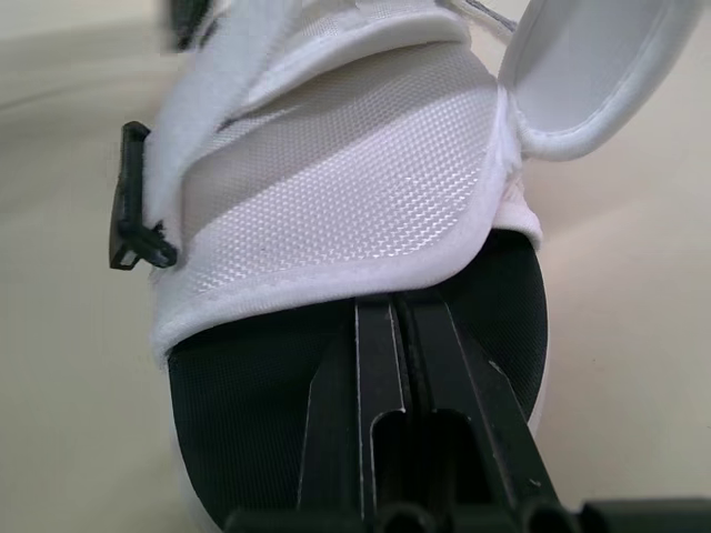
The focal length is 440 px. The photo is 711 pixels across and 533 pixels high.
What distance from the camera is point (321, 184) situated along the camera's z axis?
0.318 feet

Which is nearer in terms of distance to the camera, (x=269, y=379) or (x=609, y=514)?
(x=609, y=514)

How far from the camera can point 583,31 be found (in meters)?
0.08

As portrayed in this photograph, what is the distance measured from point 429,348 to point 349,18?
79 millimetres

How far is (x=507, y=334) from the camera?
0.09 metres

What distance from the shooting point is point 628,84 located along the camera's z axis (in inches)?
3.00

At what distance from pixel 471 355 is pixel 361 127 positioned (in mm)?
60

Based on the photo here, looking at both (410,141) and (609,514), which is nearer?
(609,514)

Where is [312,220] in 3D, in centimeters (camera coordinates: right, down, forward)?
(-1.0, -1.0, 9.2)

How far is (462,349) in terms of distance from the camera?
6.8cm

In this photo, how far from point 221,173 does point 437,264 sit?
0.06 metres

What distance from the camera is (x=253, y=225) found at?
0.310ft

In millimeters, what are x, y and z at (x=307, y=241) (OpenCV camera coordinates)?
(-11, -6, 90)

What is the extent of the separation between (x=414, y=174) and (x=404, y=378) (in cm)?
4.8

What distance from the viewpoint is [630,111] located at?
3.13 inches

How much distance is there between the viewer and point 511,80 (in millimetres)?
106

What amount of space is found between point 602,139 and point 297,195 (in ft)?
0.21

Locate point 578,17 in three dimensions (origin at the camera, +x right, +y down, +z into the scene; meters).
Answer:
(0.042, -0.048, 0.082)

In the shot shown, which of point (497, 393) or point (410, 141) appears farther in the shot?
point (410, 141)

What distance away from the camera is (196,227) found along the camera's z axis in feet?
0.32
